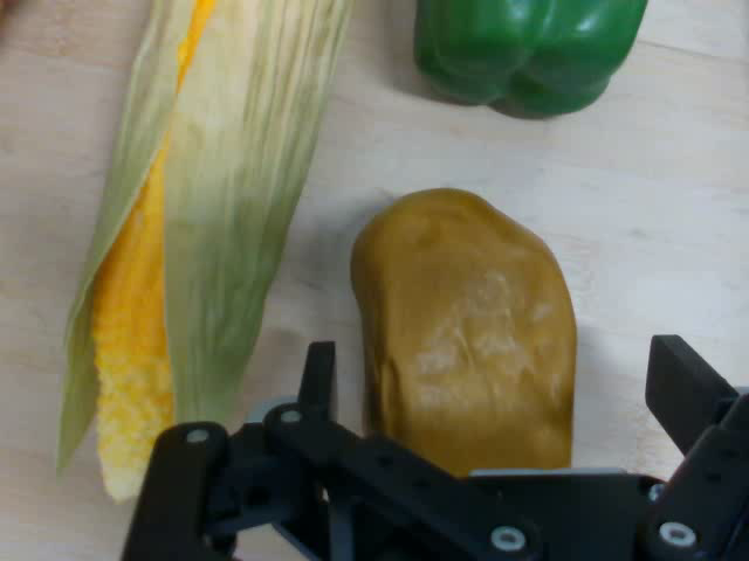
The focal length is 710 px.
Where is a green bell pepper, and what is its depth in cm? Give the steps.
Pixel: (534, 57)
Edges: (416, 57), (625, 57)
Size in the image = 625 - 416 = 209 px
Actual size ~ 6.0 cm
Distance = focal length * actual size / size in the image = 710 * 6.0 / 209 = 20.4 cm
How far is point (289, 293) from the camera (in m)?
0.220
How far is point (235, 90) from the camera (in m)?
0.182
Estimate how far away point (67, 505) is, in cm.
20.4
